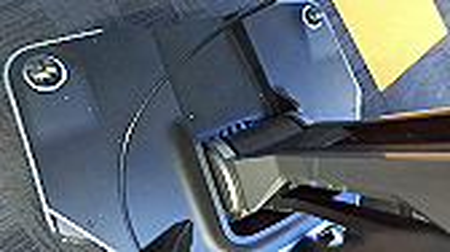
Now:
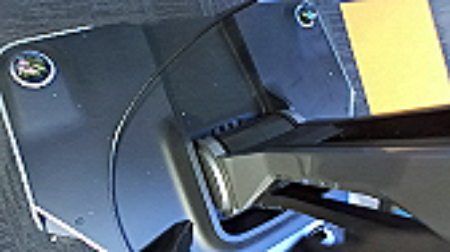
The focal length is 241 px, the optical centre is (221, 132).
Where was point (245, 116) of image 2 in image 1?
[252, 119]
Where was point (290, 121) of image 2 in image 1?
[299, 124]
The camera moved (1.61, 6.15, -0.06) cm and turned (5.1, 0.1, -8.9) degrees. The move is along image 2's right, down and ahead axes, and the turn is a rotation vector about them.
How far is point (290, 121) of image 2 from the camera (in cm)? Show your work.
Same point in image 1: (299, 124)
Lens distortion: small
Corrected for the turn = (299, 124) rotated by (-5.1, -0.1, 8.9) degrees = (297, 158)
Shift in y = 158 - 121 = 37 px
Pixels from centre = 158 - 132 = 26 px
Depth = (focal length · move down - pixels from centre · move ahead) / shift = (241 · 6.15 - 26 · (-0.06)) / 37 = (1482.15 - (-1.56)) / 37 = 1483.71 / 37 = 40.1 cm
